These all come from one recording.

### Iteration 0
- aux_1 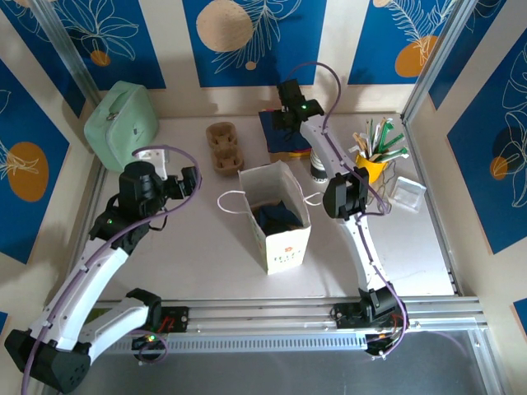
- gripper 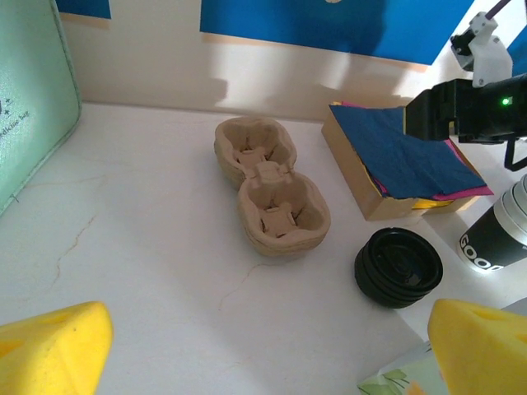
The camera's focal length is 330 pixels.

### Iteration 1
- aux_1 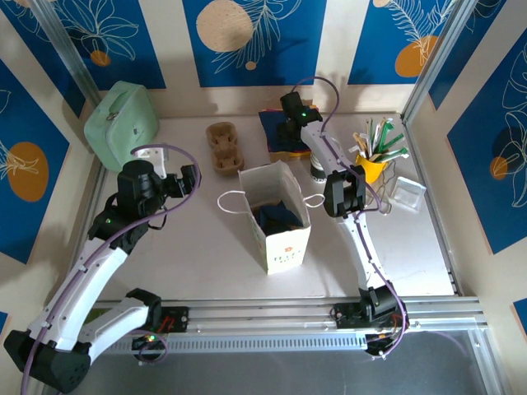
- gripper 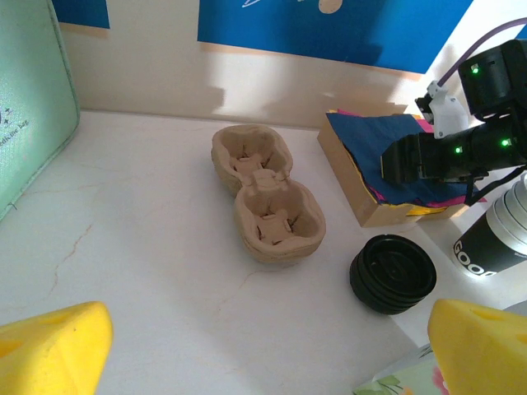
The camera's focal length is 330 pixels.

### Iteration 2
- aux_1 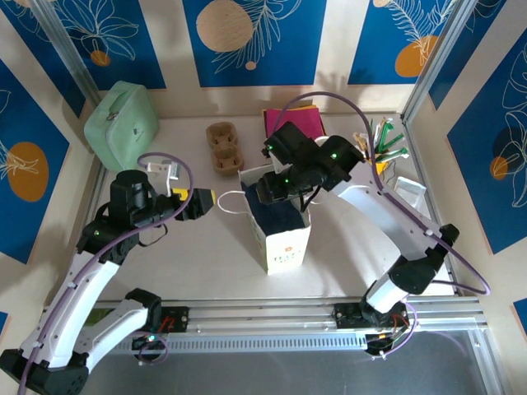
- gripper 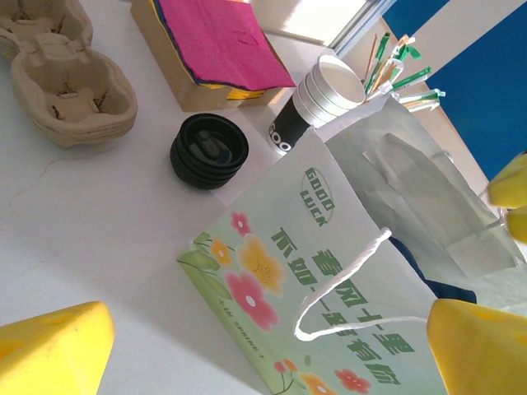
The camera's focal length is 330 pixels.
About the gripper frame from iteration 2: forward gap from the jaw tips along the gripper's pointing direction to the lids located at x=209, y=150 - 330mm
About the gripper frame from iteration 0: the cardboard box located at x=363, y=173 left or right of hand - Right
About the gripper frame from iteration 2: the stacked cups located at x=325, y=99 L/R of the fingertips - Right
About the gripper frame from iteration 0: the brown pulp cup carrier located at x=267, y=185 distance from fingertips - 321mm
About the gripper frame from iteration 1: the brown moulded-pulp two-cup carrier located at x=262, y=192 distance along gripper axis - 307mm
